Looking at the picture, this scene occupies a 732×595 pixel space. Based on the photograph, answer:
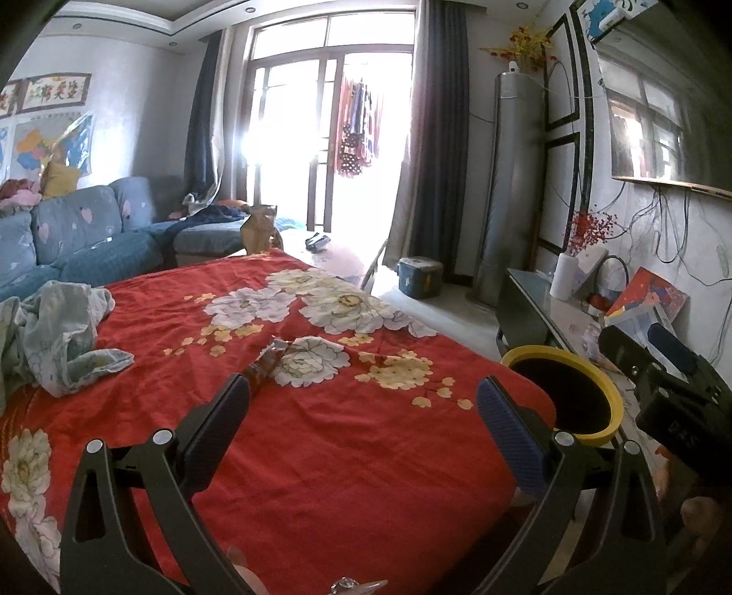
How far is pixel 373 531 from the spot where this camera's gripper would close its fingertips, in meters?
0.129

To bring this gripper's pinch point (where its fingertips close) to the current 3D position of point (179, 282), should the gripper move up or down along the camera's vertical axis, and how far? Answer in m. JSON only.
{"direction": "up", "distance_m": 0.074}

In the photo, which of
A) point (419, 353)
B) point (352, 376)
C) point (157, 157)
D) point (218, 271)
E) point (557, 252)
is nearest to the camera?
point (352, 376)

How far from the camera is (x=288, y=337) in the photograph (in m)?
0.380

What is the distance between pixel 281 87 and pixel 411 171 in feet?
5.487

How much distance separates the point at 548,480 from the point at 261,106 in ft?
10.304

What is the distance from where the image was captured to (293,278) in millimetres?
594

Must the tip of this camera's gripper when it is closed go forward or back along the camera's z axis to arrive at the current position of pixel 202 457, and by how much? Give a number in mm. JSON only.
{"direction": "back", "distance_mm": 68}

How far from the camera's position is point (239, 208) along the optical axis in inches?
90.20

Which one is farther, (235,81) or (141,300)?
(235,81)

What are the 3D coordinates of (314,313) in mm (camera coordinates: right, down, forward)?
(-81, 21, 444)

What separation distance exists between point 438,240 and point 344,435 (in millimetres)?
2037

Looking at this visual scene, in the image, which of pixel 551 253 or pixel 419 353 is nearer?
pixel 419 353

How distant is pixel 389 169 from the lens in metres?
2.721

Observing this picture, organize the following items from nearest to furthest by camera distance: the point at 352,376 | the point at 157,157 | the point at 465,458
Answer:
the point at 465,458 → the point at 352,376 → the point at 157,157

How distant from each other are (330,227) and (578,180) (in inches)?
84.64

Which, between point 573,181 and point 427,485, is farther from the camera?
point 573,181

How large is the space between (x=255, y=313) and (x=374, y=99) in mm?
2909

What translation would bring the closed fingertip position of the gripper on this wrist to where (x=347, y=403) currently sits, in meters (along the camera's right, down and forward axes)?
(-0.017, 0.071, 0.142)

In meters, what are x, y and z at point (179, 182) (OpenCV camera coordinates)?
(-2.053, -1.307, 2.421)

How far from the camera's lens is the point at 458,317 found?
1.762m

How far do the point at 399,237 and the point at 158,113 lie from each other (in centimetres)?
314.4

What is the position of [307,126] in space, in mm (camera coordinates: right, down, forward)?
(-546, -1665, 2281)

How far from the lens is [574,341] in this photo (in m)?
0.679

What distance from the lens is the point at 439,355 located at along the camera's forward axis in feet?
1.187

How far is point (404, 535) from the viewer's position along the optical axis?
0.475 ft

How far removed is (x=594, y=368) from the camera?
42.0cm
